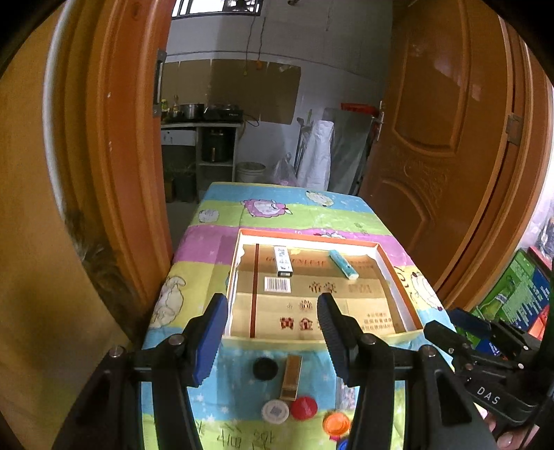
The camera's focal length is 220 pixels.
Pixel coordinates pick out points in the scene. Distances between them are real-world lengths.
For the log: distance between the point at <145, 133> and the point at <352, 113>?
179.5 centimeters

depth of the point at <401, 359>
6.3 centimeters

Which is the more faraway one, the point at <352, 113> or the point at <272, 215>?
the point at <352, 113>

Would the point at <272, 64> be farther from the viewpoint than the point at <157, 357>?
yep

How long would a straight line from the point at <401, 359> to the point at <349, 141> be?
184.5 centimeters

